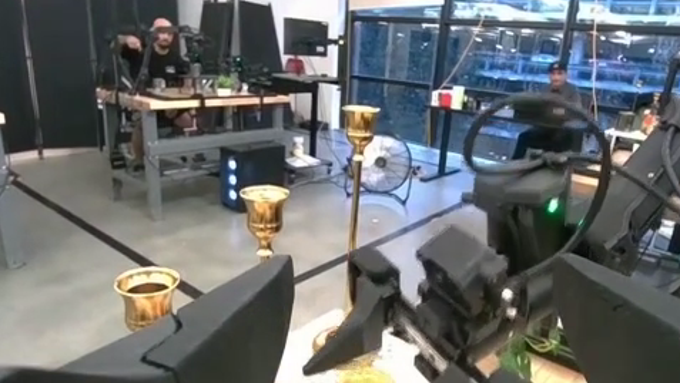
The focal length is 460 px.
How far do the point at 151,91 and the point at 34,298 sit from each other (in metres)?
1.665

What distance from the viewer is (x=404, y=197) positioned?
422.9 cm

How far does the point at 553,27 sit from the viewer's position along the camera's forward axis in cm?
430.3

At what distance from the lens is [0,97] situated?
13.868ft

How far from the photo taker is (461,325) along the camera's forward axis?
29.7cm

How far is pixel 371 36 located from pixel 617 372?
18.560 ft

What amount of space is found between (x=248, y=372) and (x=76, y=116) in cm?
532.1

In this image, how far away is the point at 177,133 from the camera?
376.0 cm

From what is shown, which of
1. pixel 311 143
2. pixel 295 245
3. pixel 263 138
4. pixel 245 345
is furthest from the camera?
pixel 311 143

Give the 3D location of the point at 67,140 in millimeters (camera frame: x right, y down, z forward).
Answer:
(-2614, -494, 4714)

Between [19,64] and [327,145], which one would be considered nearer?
[19,64]

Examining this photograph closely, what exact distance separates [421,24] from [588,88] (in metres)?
1.893

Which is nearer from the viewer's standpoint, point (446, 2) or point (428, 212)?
point (428, 212)

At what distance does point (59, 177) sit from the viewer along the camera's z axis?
4.329 m

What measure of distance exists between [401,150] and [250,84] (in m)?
1.431

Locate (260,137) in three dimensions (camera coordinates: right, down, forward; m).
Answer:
(-0.666, -0.459, 4.018)

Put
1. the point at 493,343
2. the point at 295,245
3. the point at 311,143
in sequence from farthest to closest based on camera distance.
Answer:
the point at 311,143, the point at 295,245, the point at 493,343

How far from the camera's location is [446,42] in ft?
16.176

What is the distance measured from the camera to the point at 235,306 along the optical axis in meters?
0.079

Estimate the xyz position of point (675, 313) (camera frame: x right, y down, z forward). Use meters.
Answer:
(0.054, 0.020, 0.069)

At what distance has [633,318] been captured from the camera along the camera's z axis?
7.3cm

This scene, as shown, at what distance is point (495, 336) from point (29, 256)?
319.8 cm

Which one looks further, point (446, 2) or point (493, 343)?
point (446, 2)
